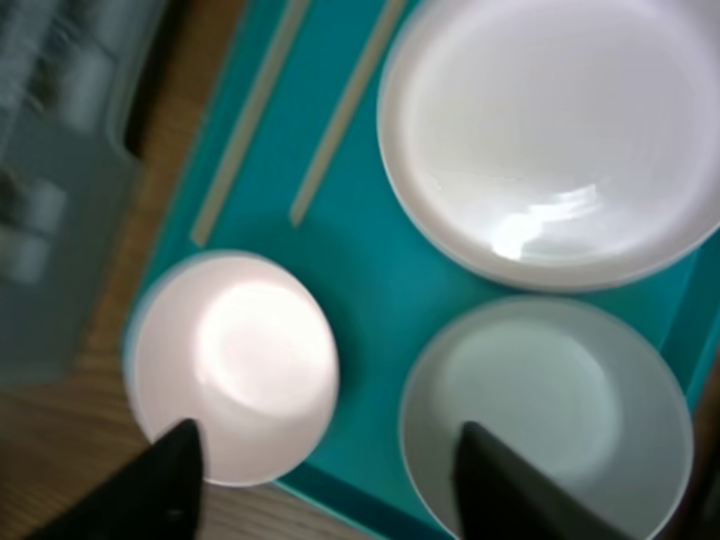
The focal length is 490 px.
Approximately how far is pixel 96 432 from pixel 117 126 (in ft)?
0.676

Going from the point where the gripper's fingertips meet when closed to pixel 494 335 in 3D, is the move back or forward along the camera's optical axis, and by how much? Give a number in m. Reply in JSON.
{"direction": "forward", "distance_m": 0.170}

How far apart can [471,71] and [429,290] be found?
0.420ft

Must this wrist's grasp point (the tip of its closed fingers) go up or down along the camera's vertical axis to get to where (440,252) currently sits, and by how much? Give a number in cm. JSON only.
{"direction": "up", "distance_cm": 4.4}

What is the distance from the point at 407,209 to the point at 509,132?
7.3 cm

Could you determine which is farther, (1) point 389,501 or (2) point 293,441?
(1) point 389,501

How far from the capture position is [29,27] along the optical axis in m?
0.234

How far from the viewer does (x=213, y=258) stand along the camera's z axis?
26.0cm

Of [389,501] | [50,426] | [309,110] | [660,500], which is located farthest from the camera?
[50,426]

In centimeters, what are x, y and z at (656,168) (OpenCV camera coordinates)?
(15.2, -5.2, 25.9)

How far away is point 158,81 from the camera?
335 millimetres

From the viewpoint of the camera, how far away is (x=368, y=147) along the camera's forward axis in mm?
297

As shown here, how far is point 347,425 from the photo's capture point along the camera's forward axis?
0.932 feet

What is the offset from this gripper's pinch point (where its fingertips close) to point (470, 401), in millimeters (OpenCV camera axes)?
(66, 36, 172)

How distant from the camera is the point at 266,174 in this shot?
308 millimetres

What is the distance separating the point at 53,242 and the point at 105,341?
0.261 feet

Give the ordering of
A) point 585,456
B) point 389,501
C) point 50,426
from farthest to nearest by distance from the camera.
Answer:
point 50,426, point 389,501, point 585,456

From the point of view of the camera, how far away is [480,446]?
0.082 meters

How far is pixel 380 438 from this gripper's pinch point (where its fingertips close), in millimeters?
196

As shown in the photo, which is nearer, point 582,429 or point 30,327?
point 582,429

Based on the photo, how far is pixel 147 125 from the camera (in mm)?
334

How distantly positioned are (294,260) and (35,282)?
158mm

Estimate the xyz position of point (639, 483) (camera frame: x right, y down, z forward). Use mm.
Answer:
(126, 97, 228)

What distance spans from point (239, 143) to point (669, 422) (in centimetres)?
27.5

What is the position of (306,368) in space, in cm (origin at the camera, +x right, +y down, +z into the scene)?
(-3.0, 5.4, 26.7)

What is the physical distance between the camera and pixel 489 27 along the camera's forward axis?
27.9cm

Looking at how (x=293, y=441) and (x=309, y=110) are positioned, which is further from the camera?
(x=309, y=110)
